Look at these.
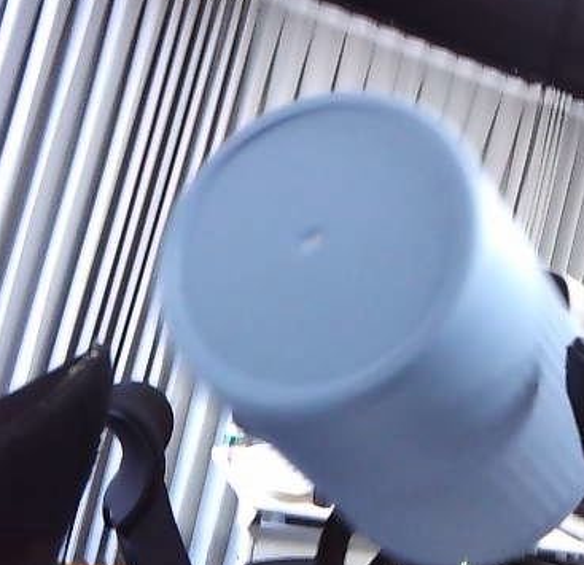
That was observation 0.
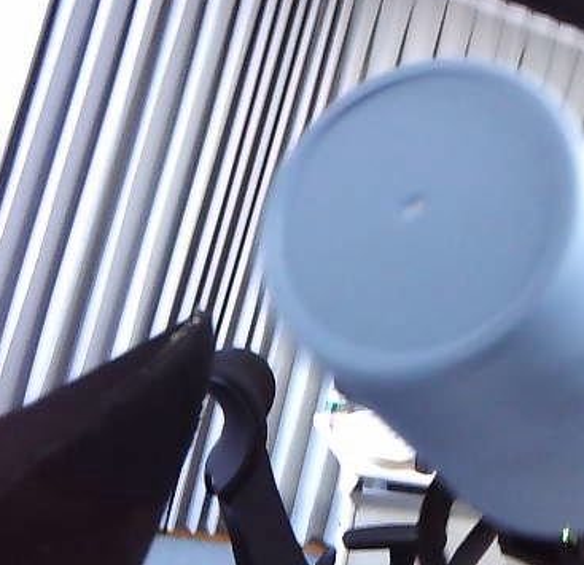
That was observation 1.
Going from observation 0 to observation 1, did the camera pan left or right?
left
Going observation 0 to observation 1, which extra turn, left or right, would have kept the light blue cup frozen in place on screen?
right
